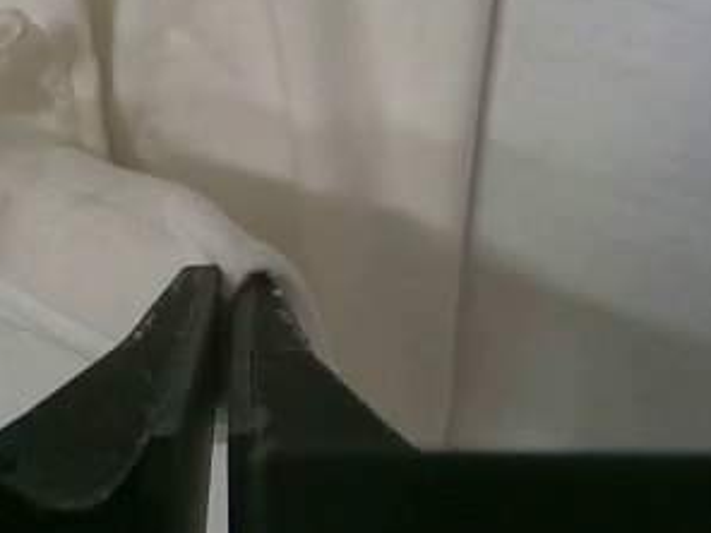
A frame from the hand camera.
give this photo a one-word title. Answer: pinched
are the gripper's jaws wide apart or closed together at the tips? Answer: the jaws are closed together at the tips, pinching some fabric.
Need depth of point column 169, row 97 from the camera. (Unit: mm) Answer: about 239 mm
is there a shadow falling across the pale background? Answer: yes, a shadow falls across the pale background.
